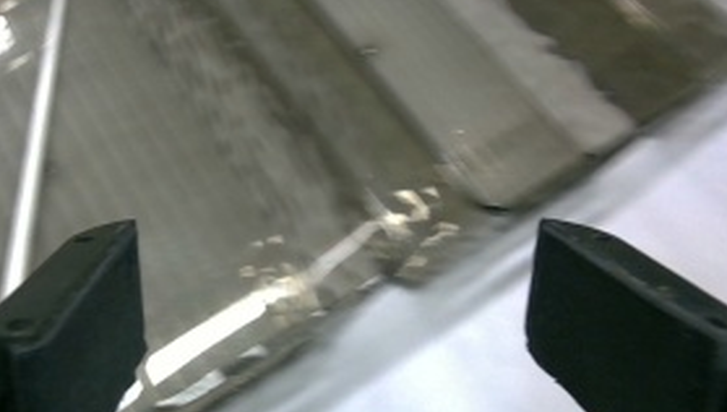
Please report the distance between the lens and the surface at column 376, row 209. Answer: About 9.8 inches.
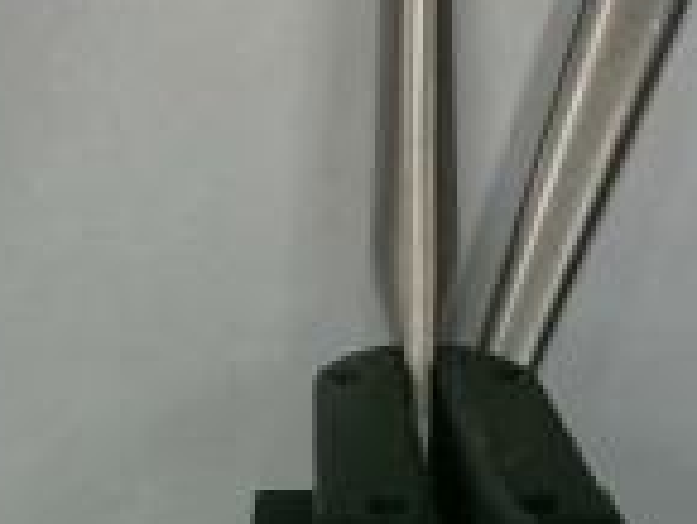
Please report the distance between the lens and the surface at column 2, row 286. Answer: About 4.6 inches.
